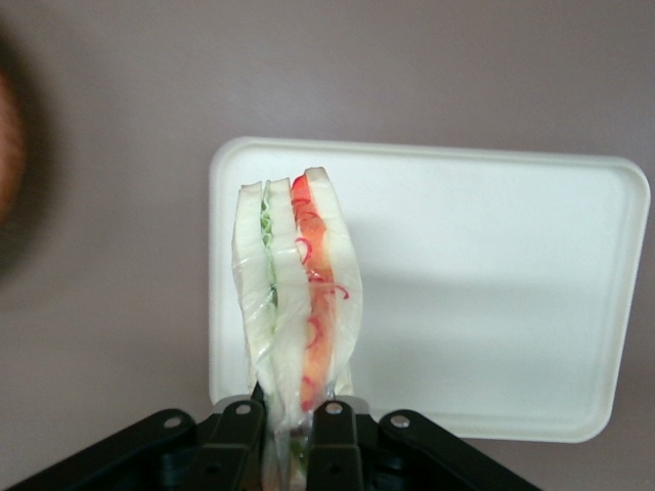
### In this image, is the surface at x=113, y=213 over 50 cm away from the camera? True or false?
False.

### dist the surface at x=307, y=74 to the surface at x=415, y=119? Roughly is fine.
About 10 cm.

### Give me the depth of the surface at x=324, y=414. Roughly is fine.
About 11 cm.

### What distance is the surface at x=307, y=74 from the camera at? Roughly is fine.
About 34 cm.

